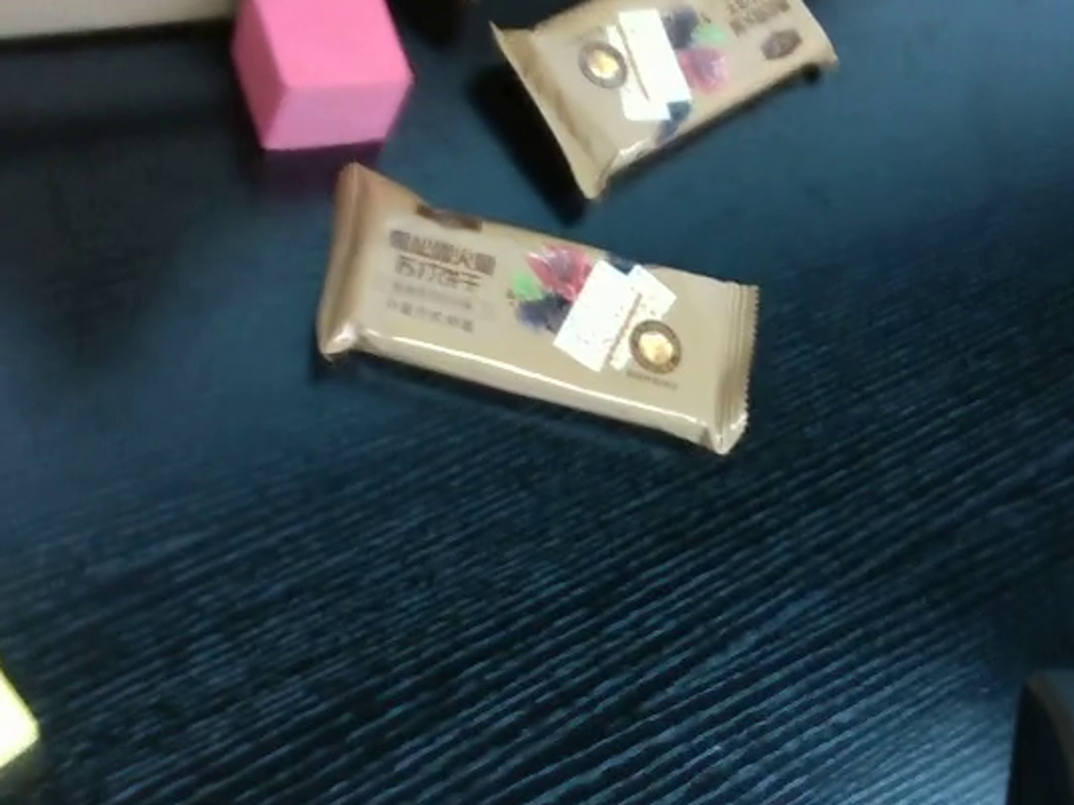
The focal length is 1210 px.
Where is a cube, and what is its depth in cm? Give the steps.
Pixel: (318, 59)
Edges: (236, 68), (407, 57)
Span in pixels = √((407 − 236)² + (68 − 57)²) = 171 px
Actual span ≈ 5.4 cm
Distance = focal length × actual span ÷ span in pixels = 1210 × 5.4 ÷ 171 = 38.2 cm
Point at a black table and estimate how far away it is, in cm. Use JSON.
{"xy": [605, 659], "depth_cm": 36.3}
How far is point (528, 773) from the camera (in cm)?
10.2
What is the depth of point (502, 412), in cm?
37.8
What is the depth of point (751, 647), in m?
0.383
